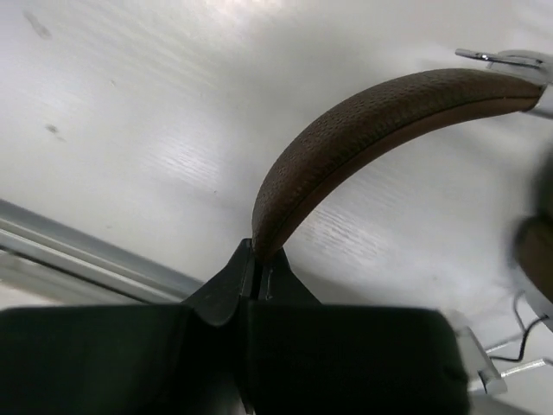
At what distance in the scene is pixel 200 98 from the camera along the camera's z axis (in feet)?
0.47

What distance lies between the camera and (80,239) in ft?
0.56

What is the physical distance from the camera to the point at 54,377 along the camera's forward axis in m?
0.03

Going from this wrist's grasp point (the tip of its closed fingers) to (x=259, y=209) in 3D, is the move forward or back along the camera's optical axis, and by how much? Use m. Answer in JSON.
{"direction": "back", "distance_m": 0.029}

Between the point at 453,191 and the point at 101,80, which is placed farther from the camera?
the point at 453,191

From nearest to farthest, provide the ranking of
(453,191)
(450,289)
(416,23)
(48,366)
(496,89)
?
1. (48,366)
2. (496,89)
3. (416,23)
4. (453,191)
5. (450,289)

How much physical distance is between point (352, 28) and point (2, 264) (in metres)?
0.20

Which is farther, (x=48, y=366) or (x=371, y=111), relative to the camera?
(x=371, y=111)

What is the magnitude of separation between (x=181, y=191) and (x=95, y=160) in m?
0.04

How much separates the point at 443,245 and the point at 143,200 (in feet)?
0.50

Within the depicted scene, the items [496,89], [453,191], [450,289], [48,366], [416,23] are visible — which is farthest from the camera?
[450,289]

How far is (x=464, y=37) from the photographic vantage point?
0.14 metres

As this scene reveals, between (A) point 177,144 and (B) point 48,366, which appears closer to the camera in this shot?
(B) point 48,366

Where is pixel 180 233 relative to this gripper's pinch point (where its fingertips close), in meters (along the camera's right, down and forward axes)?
(-0.042, -0.005, 0.021)

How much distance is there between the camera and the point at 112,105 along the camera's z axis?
0.469ft

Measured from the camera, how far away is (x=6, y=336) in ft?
0.11

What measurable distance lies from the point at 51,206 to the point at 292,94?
0.413 ft

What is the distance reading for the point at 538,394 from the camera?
9.07 inches

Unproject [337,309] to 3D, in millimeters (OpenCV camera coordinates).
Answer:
(6, 10, 35)

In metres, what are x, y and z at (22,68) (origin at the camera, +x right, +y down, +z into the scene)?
(-0.103, -0.058, 0.136)

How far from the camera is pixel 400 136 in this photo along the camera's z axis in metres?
0.10

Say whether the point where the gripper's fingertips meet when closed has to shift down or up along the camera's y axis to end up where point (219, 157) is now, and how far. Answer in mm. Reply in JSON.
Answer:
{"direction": "up", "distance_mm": 41}

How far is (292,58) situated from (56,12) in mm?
92

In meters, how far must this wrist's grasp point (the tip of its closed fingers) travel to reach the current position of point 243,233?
0.03

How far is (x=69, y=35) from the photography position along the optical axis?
13.1cm

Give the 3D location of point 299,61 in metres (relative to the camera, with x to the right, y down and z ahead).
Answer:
(0.009, -0.061, 0.138)
